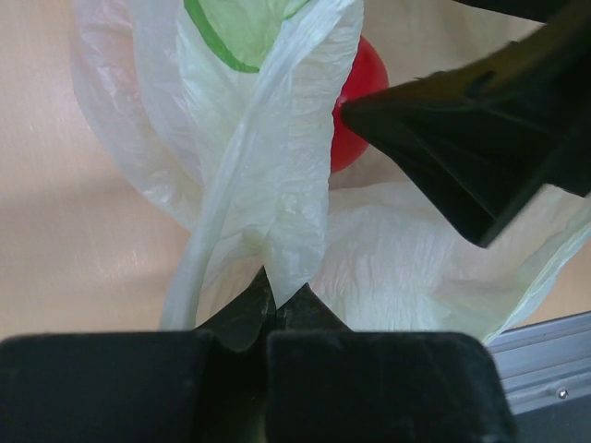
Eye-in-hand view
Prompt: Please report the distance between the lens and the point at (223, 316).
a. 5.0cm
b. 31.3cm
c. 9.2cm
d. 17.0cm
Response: c

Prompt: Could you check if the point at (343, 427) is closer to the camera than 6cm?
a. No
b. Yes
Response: b

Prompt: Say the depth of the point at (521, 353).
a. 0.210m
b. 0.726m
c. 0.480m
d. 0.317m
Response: d

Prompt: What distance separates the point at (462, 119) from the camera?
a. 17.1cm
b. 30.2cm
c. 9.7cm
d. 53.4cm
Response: c

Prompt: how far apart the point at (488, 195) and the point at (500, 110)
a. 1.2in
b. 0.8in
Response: a

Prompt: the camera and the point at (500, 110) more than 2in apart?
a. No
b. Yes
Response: b

